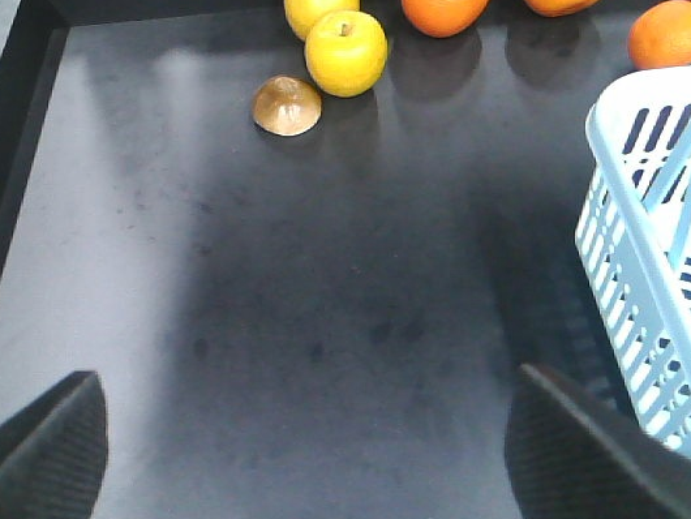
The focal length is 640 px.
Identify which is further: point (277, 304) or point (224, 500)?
point (277, 304)

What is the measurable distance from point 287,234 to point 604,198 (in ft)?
0.819

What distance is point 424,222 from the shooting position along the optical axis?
56.4 centimetres

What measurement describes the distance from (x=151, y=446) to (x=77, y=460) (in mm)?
374

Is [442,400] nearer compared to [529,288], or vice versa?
[442,400]

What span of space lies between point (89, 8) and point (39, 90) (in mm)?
128

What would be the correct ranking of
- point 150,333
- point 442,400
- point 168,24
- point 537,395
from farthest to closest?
point 168,24 > point 150,333 > point 442,400 > point 537,395

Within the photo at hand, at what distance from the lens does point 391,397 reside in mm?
474

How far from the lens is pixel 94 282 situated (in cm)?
53.5

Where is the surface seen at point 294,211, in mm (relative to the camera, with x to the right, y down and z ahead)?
(-46, -42, 574)

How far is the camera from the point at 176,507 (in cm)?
43.1

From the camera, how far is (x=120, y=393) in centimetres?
47.8

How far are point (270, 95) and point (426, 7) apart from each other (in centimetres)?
18.4

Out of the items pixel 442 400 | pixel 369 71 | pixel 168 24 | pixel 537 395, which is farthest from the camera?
pixel 168 24

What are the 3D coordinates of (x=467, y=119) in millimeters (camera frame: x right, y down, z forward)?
(116, -134, 631)

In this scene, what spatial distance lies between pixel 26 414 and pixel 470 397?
404mm

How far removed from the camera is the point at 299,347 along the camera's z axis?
49.7 centimetres

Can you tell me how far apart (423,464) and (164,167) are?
35.6 cm

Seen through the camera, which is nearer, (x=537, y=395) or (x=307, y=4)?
(x=537, y=395)

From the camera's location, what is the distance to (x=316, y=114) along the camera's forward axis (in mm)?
628

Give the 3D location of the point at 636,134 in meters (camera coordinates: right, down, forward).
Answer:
(0.210, -0.090, 0.485)

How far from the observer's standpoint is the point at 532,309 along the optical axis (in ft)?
1.678

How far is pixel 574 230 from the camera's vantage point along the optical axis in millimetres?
554
